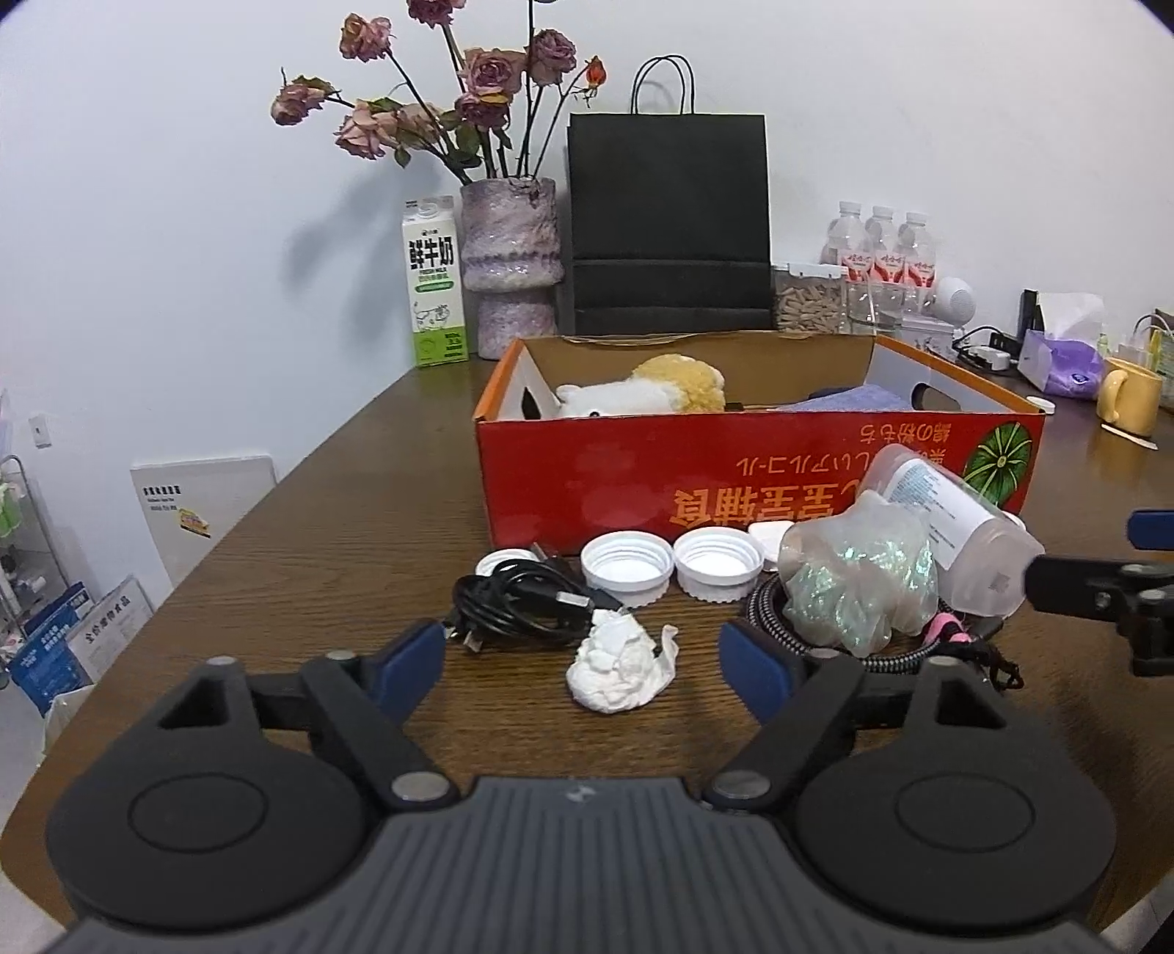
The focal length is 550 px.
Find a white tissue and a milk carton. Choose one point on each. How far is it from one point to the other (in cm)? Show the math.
White tissue: pixel (617, 674), depth ≈ 17.8 cm
Milk carton: pixel (430, 223), depth ≈ 64.0 cm
Offset across the image ≈ 46.6 cm
Depth offset = 64.0 - 17.8 = 46.2 cm
Total distance = √(offset across the image² + depth offset²) = √(46.6² + 46.2²) = 65.6 cm
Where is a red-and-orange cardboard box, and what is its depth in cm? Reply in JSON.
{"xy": [564, 481], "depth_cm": 24.8}
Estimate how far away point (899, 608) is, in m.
0.165
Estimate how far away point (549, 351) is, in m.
0.445
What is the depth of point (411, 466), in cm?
39.3
